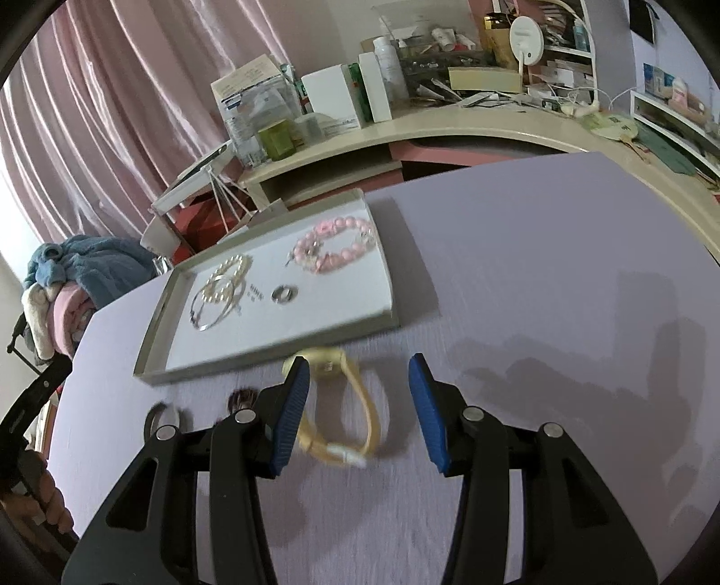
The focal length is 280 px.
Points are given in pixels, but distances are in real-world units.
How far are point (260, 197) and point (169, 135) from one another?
605 mm

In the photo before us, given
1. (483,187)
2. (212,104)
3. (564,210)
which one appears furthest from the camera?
(212,104)

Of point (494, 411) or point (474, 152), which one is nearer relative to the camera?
point (494, 411)

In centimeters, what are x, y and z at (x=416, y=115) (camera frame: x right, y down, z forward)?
(14.7, -45.9, 60.7)

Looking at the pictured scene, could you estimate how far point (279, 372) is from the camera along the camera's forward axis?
8.42 inches

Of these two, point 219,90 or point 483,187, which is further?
point 219,90

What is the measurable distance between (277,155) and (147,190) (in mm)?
657

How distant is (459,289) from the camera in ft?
0.70

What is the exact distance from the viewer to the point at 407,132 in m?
0.54

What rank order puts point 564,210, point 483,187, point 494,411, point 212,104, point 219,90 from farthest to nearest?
point 212,104 → point 219,90 → point 483,187 → point 564,210 → point 494,411

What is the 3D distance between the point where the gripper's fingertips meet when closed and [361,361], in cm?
7.2

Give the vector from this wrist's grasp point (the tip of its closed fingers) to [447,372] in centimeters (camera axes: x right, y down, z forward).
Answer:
(5.7, 1.7, 4.5)

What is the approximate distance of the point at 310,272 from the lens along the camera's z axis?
0.927 feet

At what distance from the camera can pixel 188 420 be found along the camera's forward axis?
205 mm

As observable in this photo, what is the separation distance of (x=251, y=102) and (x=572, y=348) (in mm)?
788

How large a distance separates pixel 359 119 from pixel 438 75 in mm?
350

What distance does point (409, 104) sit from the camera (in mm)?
691

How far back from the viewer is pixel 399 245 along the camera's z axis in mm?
270

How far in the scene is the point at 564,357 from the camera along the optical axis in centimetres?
14.9

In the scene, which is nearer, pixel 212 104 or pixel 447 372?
pixel 447 372

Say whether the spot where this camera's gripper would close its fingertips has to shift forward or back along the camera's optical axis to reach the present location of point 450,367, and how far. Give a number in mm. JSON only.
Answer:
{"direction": "forward", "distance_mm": 47}

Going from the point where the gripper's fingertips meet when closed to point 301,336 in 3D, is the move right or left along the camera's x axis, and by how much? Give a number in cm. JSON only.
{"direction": "left", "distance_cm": 4.3}

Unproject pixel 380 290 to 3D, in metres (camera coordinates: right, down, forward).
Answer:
(0.018, -0.001, 0.238)

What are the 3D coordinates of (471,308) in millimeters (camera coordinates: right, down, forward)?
(85, 13, 200)

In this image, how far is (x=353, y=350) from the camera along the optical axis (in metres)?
0.21

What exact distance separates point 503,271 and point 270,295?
8.86 inches

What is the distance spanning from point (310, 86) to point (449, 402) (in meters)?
0.74
